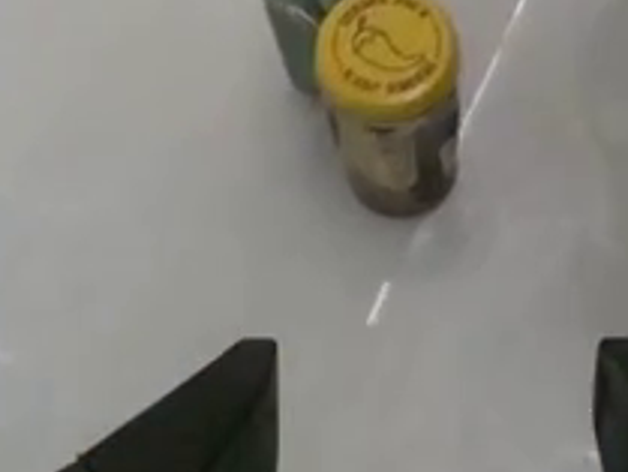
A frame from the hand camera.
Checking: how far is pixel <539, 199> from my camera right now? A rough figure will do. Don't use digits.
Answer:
Four hundred nineteen millimetres.
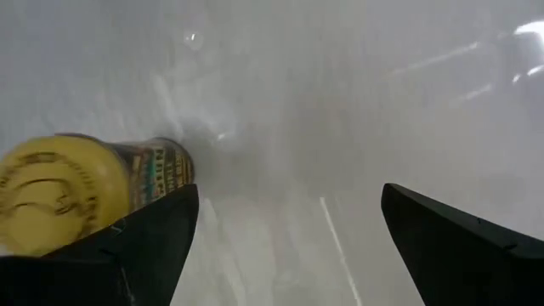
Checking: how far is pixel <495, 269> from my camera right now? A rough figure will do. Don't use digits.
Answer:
Sixty-one millimetres.
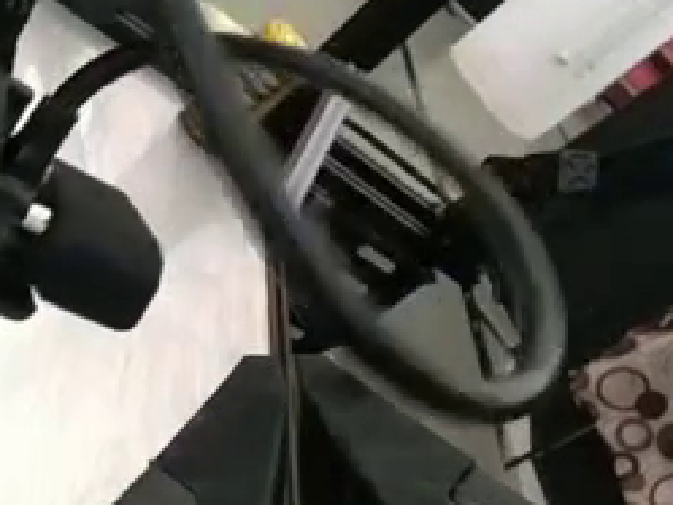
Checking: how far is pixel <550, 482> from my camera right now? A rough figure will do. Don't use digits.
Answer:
Two thousand four hundred sixty-two millimetres.
